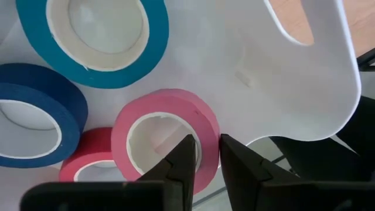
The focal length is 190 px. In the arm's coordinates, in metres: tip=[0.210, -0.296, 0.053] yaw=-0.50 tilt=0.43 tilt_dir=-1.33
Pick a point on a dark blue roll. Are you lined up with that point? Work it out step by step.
Dark blue roll: pixel (35, 122)
Spot straight below the gripper: (206, 140)
Gap right in the picture: about -0.101 m
Gap up in the picture: about -0.001 m
Picture right, in the arm's axes = (cos(yaw), sin(yaw)) = (cos(-0.50), sin(-0.50)) = (0.878, -0.479)
Picture up, in the arm's axes = (-sin(yaw), cos(yaw)) = (0.479, 0.878)
Move = gap right * picture right + gap up * picture up = -0.101 * (0.878, -0.479) + (-0.001) * (0.479, 0.878) = (-0.089, 0.048) m
Goal = tip + move = (0.210, -0.296) + (-0.089, 0.048) = (0.121, -0.248) m
Distance to move = sqrt((-0.089)^2 + 0.048^2) = 0.101 m
Lined up (within 0.02 m)? 0.101 >= 0.02, so no
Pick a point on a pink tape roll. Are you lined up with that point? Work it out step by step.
Pink tape roll: pixel (167, 137)
Spot straight below the gripper: (206, 140)
Gap right in the picture: about -0.020 m
Gap up in the picture: about -0.016 m
Picture right, in the arm's axes = (cos(yaw), sin(yaw)) = (cos(-0.50), sin(-0.50)) = (0.878, -0.479)
Picture up, in the arm's axes = (-sin(yaw), cos(yaw)) = (0.479, 0.878)
Move = gap right * picture right + gap up * picture up = -0.020 * (0.878, -0.479) + (-0.016) * (0.479, 0.878) = (-0.025, -0.004) m
Goal = tip + move = (0.210, -0.296) + (-0.025, -0.004) = (0.185, -0.300) m
Distance to move = sqrt((-0.025)^2 + (-0.004)^2) = 0.025 m
Lined up (within 0.02 m)? 0.025 >= 0.02, so no
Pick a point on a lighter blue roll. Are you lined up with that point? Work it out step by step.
Lighter blue roll: pixel (93, 40)
Spot straight below the gripper: (206, 140)
Gap right in the picture: about -0.052 m
Gap up in the picture: about 0.046 m
Picture right, in the arm's axes = (cos(yaw), sin(yaw)) = (cos(-0.50), sin(-0.50)) = (0.878, -0.479)
Picture up, in the arm's axes = (-sin(yaw), cos(yaw)) = (0.479, 0.878)
Move = gap right * picture right + gap up * picture up = -0.052 * (0.878, -0.479) + 0.046 * (0.479, 0.878) = (-0.024, 0.065) m
Goal = tip + move = (0.210, -0.296) + (-0.024, 0.065) = (0.186, -0.231) m
Distance to move = sqrt((-0.024)^2 + 0.065^2) = 0.069 m
Lined up (within 0.02 m)? 0.069 >= 0.02, so no
